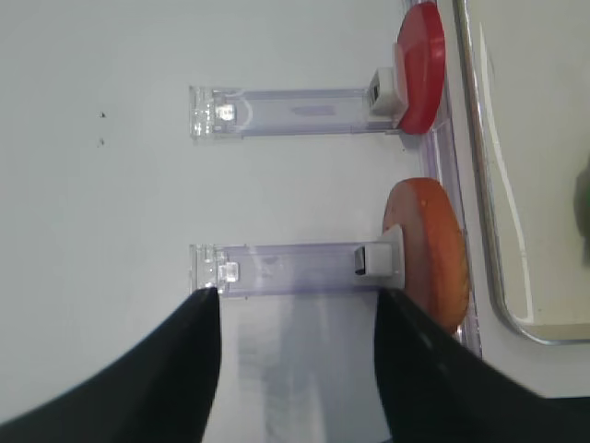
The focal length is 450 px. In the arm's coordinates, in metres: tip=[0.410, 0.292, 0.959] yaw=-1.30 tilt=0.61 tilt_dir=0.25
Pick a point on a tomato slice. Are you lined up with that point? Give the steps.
Tomato slice: at (422, 65)
Going straight down, the gripper lands at: (291, 307)
Error right in the picture ~ 0.076 m
Error up in the picture ~ 0.137 m
Picture right, in the arm's axes = (cos(yaw), sin(yaw)) = (cos(-1.30), sin(-1.30)) = (0.267, -0.964)
Picture up, in the arm's axes = (-sin(yaw), cos(yaw)) = (0.964, 0.267)
Move = error right * picture right + error up * picture up = 0.076 * (0.267, -0.964) + 0.137 * (0.964, 0.267) = (0.152, -0.037) m
Goal = tip + move = (0.410, 0.292) + (0.152, -0.037) = (0.562, 0.255) m
Distance to move = sqrt(0.152**2 + (-0.037)**2) = 0.156 m
Lined up (within 0.02 m)? 0.156 >= 0.02, so no
